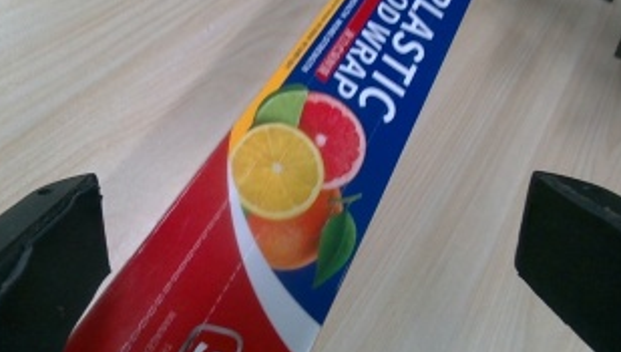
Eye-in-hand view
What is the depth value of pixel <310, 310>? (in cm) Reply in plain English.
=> Pixel <310, 310> lies at roughly 11.4 centimetres from the camera.
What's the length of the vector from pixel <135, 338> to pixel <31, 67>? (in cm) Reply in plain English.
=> Straight-line distance, pixel <135, 338> to pixel <31, 67>: 13.4 centimetres.
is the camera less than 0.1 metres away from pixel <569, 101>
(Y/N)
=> N
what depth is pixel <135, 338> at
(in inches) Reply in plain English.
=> The camera sees pixel <135, 338> at a depth of 3.6 inches.
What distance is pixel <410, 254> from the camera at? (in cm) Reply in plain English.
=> In camera coordinates, pixel <410, 254> has a depth of 19.2 centimetres.
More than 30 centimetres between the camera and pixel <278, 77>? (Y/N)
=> N
